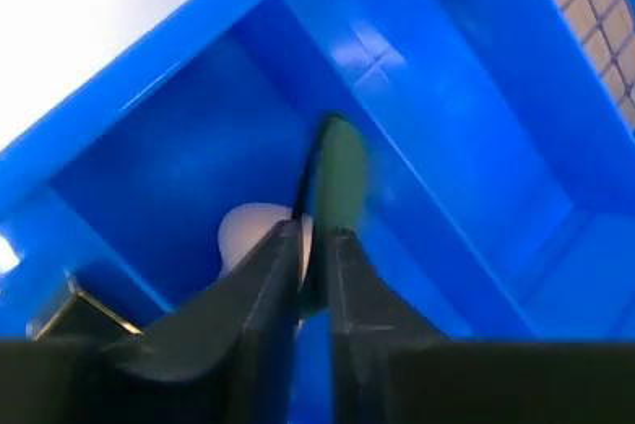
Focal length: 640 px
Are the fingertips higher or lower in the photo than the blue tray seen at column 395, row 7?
lower

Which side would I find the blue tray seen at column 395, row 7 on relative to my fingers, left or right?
right

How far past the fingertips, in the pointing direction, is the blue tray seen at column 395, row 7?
136 millimetres

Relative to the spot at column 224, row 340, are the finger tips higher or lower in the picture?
higher

